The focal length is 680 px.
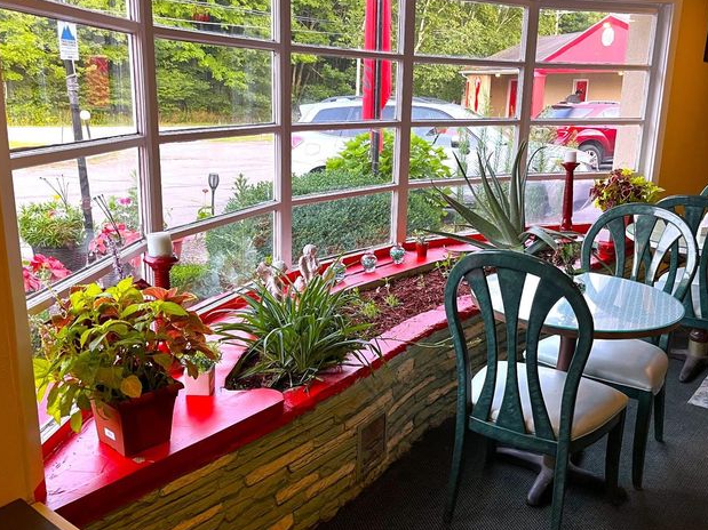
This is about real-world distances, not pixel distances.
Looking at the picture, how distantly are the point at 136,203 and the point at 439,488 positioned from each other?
4.64 ft

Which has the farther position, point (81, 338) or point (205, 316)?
point (205, 316)

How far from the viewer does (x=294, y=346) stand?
7.07ft

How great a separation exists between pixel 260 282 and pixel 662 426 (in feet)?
5.78

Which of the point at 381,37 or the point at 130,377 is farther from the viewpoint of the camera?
the point at 381,37

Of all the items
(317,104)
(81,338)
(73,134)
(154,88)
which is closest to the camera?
(81,338)

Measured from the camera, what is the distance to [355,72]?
3.02 meters

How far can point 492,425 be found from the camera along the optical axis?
2097 millimetres

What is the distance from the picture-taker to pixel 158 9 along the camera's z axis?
2.09 meters

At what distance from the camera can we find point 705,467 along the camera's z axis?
2.53m

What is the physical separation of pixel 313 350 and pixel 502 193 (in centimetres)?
150

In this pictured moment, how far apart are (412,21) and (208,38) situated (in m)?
1.23

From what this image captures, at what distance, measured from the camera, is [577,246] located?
3.74m

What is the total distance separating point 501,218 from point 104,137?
1942 millimetres

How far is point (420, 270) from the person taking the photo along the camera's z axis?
3360mm

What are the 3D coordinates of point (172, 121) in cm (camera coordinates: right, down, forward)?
(-59, -46, 222)

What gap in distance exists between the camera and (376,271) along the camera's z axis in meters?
3.22

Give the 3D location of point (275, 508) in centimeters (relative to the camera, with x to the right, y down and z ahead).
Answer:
(-23, 72, 200)

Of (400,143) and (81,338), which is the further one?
(400,143)

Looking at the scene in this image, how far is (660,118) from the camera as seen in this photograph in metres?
4.20

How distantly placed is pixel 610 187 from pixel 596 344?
62.6 inches

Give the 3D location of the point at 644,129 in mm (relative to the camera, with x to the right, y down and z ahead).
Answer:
(1841, -859, 4260)

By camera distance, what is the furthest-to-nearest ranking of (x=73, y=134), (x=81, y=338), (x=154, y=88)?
(x=154, y=88)
(x=73, y=134)
(x=81, y=338)
